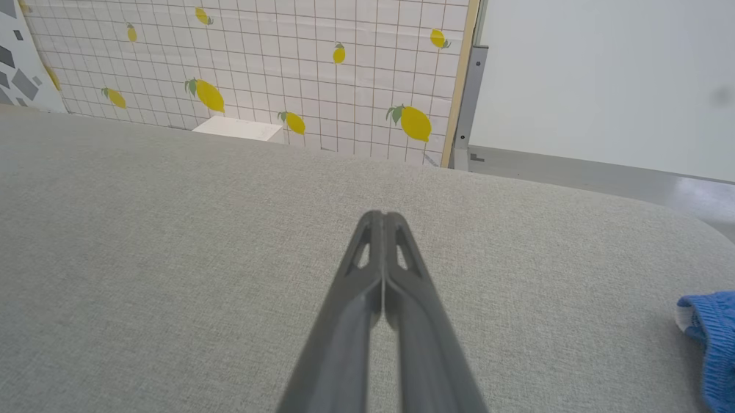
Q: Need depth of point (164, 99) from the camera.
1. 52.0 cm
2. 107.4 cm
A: 2
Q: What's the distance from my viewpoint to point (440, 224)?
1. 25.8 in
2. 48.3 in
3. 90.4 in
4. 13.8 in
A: 4
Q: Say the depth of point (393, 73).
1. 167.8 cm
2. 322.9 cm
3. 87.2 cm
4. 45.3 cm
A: 3
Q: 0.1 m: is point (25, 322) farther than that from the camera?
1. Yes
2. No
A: 1
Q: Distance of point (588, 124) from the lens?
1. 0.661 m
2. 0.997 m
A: 2
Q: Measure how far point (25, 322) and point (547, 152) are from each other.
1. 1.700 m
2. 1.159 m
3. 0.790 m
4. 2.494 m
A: 2
